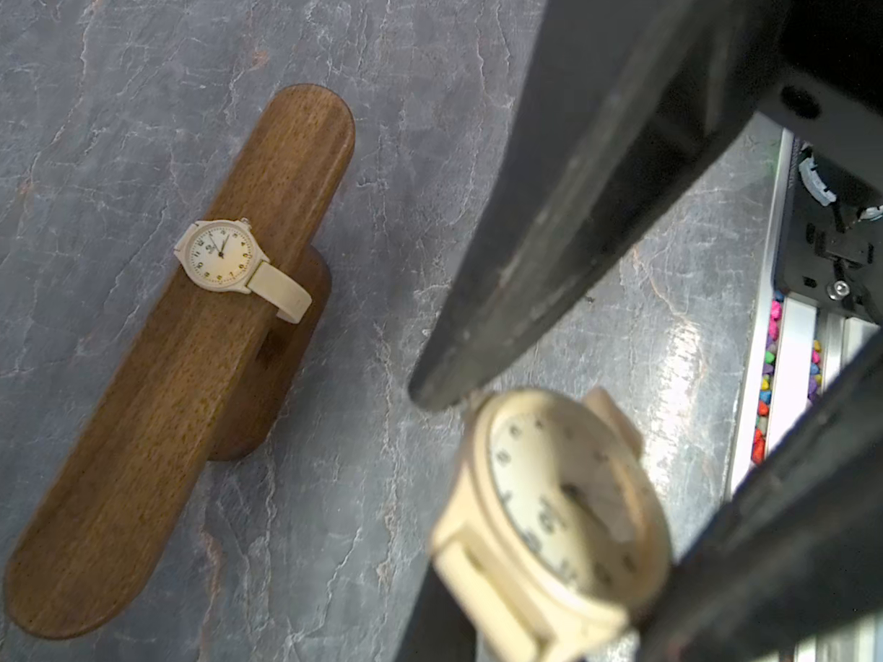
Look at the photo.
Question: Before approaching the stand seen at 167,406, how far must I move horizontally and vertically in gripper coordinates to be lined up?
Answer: Left: 13.7 centimeters and down: 6.2 centimeters.

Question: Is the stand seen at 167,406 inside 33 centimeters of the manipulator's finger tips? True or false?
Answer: True.

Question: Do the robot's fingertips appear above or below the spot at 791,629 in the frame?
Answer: Above.

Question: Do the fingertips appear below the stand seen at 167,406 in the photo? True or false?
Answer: True.

